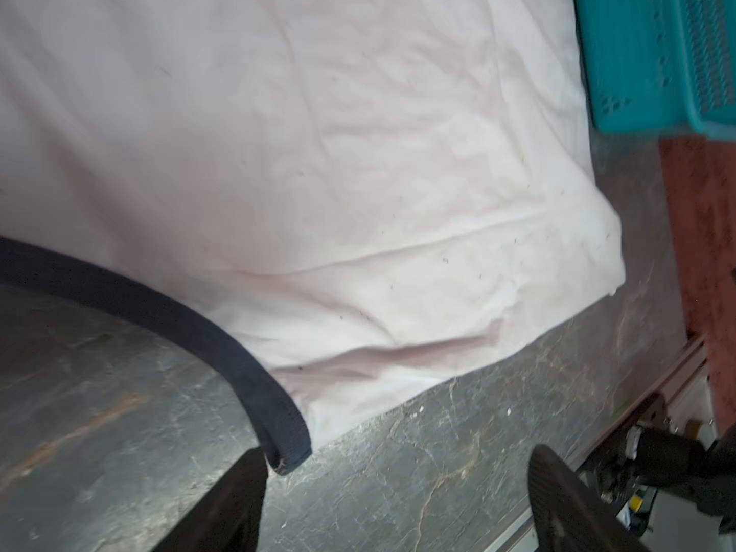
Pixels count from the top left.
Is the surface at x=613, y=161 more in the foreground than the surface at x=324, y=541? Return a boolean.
False

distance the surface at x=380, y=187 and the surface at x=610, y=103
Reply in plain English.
The distance of the surface at x=380, y=187 from the surface at x=610, y=103 is about 34.0 cm.

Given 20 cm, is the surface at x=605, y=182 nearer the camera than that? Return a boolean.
False

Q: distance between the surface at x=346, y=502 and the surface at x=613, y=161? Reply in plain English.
Measured in 3D, the distance from the surface at x=346, y=502 to the surface at x=613, y=161 is 48.8 cm.

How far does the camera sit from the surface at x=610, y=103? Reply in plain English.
In camera coordinates, the surface at x=610, y=103 has a depth of 38.4 cm.

